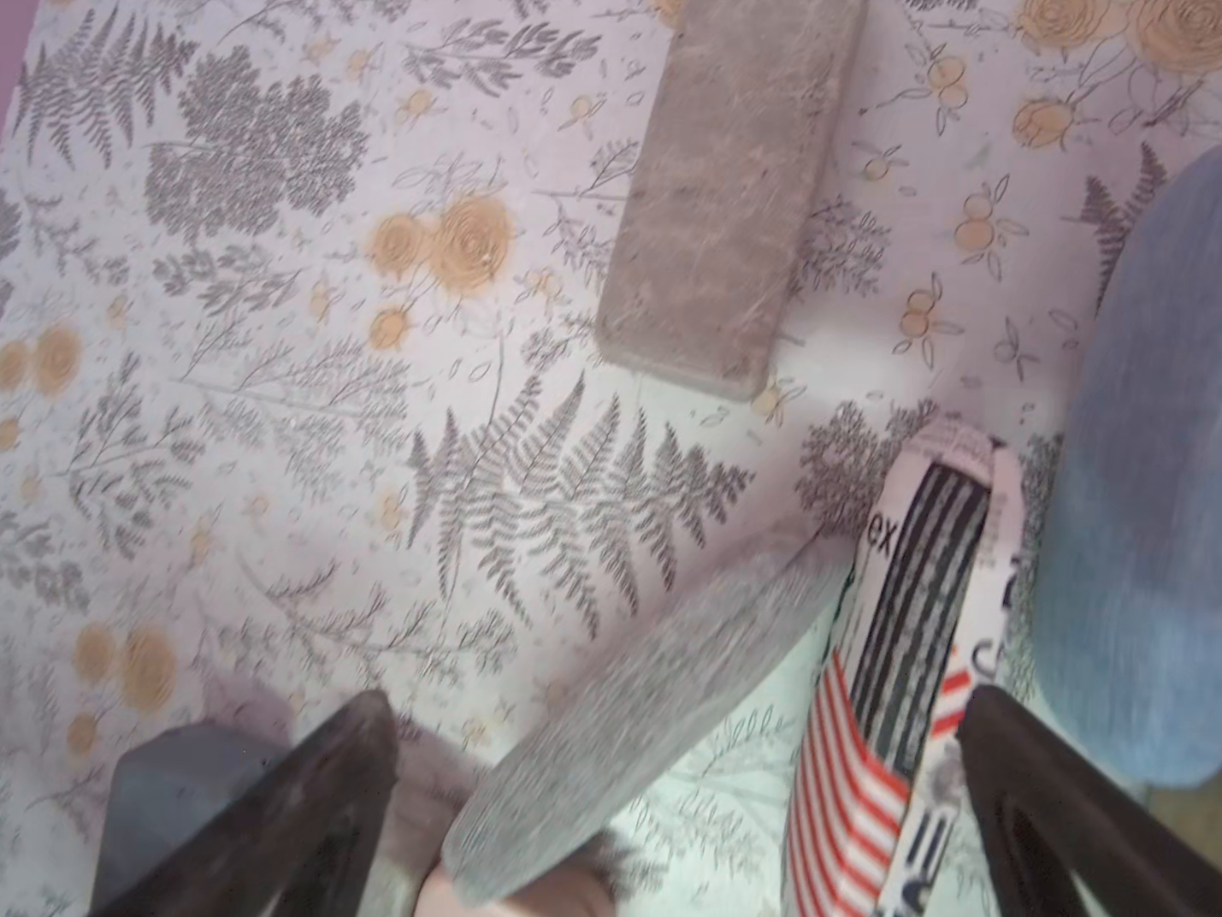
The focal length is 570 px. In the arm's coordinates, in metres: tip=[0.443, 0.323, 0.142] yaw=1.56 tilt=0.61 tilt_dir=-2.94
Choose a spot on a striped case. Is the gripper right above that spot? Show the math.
Striped case: pixel (912, 607)
Going straight down, the gripper lands at: (719, 612)
Gap right in the image ≈ 0.056 m
Gap up in the image ≈ 0.006 m
Image right, in the arm's axes = (cos(yaw), sin(yaw)) = (cos(1.56), sin(1.56)) = (0.011, 1.000)
Image up, in the arm's axes = (-sin(yaw), cos(yaw)) = (-1.000, 0.011)
Move = gap right × image right + gap up × image up = 0.056 × (0.011, 1.000) + 0.006 × (-1.000, 0.011) = (-0.005, 0.056) m
Goal = tip + move = (0.443, 0.323) + (-0.005, 0.056) = (0.438, 0.379) m
Distance to move = √((-0.005)² + 0.056²) = 0.056 m
Lined up (within 0.02 m)? 0.056 ≥ 0.02, so no
